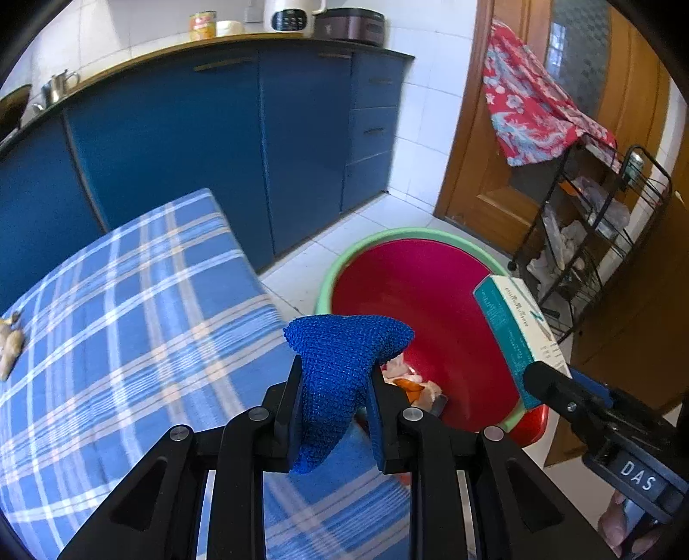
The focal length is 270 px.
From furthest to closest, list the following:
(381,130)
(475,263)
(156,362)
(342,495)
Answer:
(381,130) → (475,263) → (156,362) → (342,495)

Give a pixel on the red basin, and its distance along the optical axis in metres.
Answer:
[430,280], 0.342 metres

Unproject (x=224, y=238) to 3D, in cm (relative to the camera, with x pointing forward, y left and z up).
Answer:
(25.6, 11.9, 5.8)

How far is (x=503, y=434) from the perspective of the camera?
6.1 centimetres

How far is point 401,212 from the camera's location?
1.277 metres

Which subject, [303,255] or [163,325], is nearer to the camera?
[163,325]

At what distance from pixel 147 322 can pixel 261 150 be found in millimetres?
625

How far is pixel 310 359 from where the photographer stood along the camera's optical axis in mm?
104

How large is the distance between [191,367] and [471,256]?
12.55 inches

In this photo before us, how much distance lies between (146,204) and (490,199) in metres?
1.292

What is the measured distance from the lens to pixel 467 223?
118.2 cm

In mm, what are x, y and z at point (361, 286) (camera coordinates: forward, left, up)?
(315, -27, 9)

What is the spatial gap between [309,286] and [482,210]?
0.883 meters

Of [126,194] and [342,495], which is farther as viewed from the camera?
[126,194]

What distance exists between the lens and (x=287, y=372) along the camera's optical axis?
0.558 feet

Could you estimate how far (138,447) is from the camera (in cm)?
12.0

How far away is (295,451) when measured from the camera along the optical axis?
7.4 centimetres

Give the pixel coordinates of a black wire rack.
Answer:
(594, 224)

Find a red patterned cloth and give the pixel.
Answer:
[529,103]

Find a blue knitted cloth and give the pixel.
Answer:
[339,366]

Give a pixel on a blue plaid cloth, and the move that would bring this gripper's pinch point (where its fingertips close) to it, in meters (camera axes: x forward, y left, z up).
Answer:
[128,323], offset (0.051, 0.186, 0.008)

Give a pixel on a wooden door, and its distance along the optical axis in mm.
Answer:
(482, 150), 903 mm

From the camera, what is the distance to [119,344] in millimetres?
168
